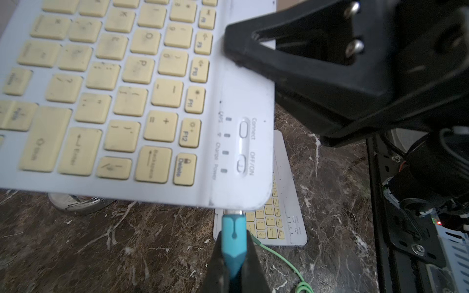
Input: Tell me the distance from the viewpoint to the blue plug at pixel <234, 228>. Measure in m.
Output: Roughly 0.072 metres.
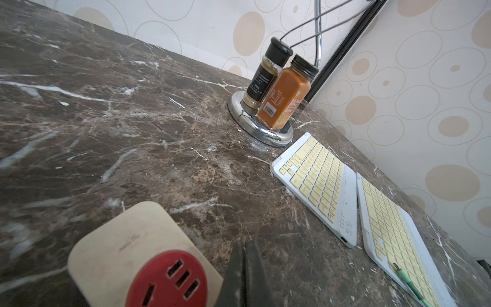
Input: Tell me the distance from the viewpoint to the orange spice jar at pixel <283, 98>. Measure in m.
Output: Roughly 0.266 metres.
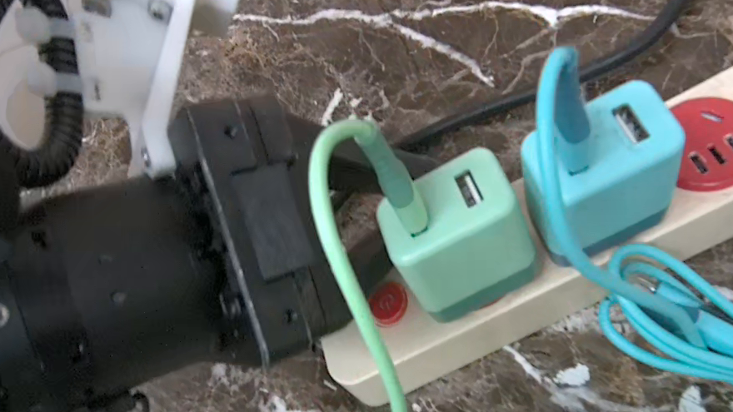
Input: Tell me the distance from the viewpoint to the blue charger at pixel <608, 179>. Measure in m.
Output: Roughly 0.156 metres.
